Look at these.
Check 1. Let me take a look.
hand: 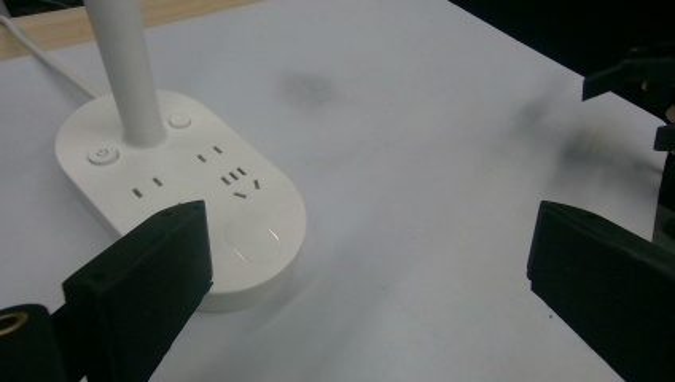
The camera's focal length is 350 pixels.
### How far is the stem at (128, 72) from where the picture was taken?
Estimated at 0.18 metres.

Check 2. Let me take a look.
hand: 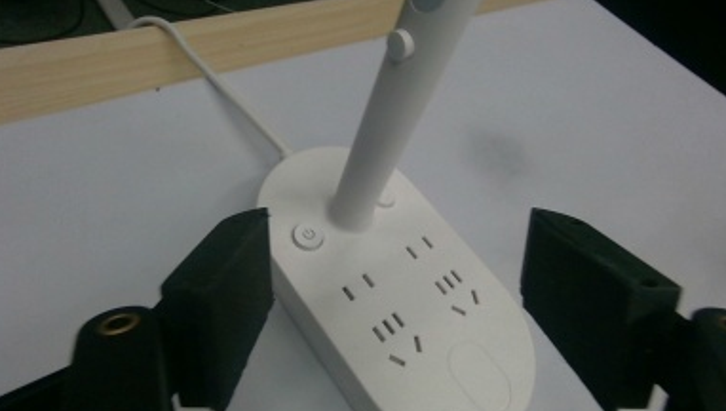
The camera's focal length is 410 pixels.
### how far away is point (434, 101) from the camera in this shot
I'd estimate 0.35 metres.

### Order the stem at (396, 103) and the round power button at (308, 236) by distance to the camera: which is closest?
Pretty sure it's the stem.

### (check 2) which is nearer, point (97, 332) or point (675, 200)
Looks like point (97, 332).

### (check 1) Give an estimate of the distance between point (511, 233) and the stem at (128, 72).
Estimated: 0.30 metres.

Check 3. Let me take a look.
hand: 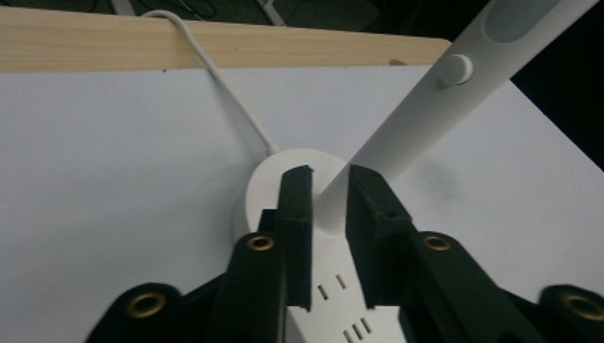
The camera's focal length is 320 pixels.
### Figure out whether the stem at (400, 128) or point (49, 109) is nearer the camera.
It's the stem at (400, 128).

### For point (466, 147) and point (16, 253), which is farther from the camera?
I think point (466, 147).

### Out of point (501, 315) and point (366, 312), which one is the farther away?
I'd go with point (366, 312).

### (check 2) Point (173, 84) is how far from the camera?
0.29 metres.

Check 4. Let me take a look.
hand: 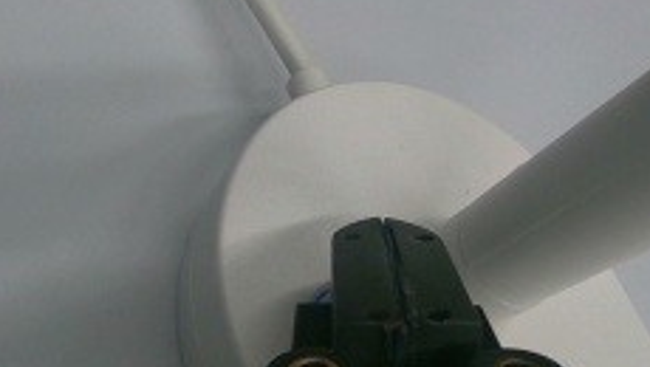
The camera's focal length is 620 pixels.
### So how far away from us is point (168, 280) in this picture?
About 0.13 metres.

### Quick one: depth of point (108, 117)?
It's roughly 0.14 metres from the lens.

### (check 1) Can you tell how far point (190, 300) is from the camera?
0.08 metres, roughly.

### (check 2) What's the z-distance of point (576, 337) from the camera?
0.08 metres.

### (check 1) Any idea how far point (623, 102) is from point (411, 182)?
My estimate is 0.41 metres.

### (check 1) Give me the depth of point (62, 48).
Looks like 0.30 metres.

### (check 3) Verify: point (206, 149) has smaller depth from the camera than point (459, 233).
yes

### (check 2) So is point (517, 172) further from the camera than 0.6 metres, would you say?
no

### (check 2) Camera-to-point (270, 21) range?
It's roughly 0.39 metres from the lens.

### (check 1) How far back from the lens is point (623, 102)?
Somewhere near 0.49 metres.

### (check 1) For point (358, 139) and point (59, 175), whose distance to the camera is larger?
Point (358, 139) lies farther out.

